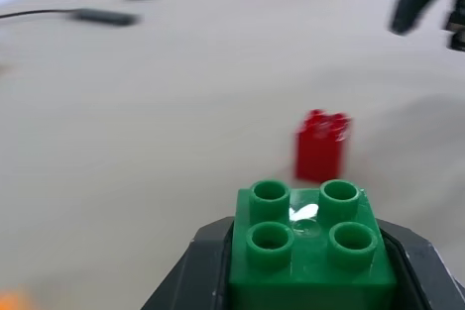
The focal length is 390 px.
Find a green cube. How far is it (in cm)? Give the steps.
Position in the image: (311, 279)
Endpoints: (231, 286), (395, 286)
Span in the image = 395 − 231 = 164 px
True span ≈ 2.9 cm
Depth = focal length × true span ÷ span in the image = 390 × 2.9 ÷ 164 = 6.9 cm
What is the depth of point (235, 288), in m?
0.070
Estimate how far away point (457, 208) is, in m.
0.243
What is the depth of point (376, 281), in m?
0.069
